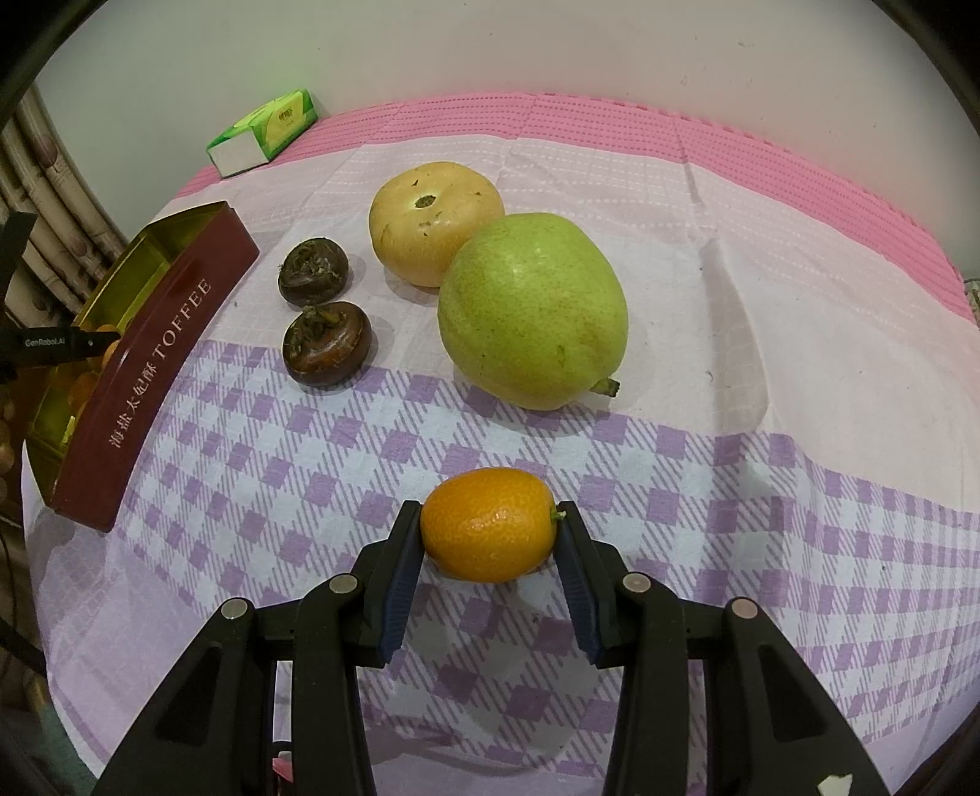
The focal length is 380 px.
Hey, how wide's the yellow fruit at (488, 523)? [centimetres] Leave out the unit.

3.9

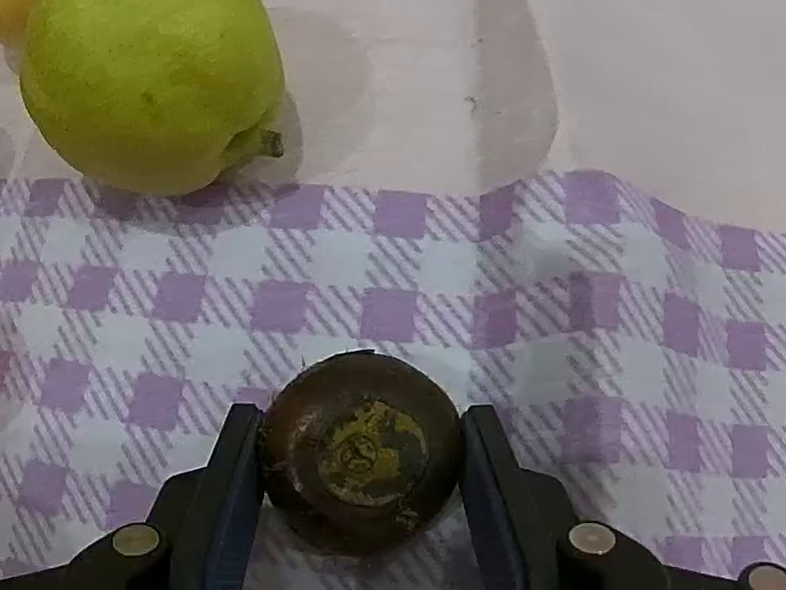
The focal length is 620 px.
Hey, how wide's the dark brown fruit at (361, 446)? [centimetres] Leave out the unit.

3.6

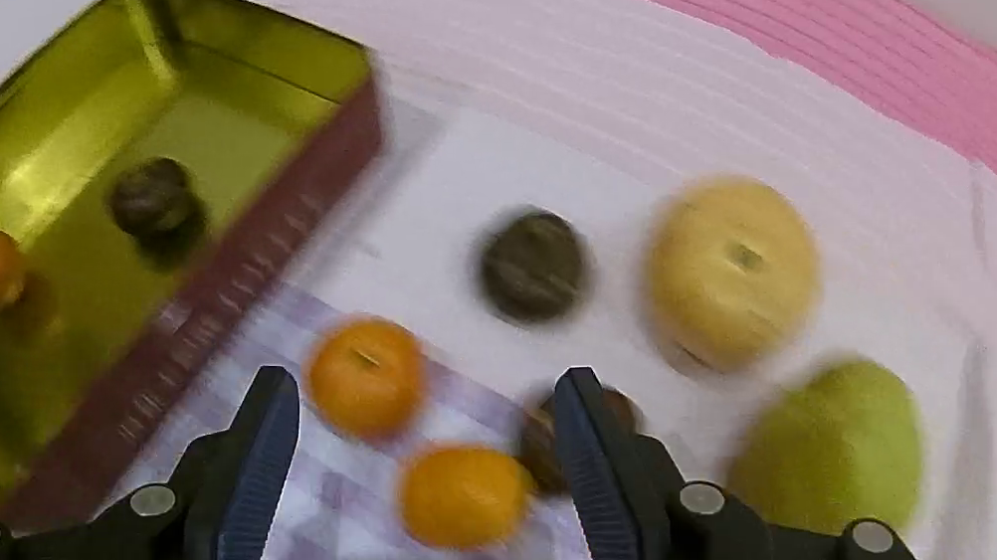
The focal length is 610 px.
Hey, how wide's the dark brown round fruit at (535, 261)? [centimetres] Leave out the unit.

4.1

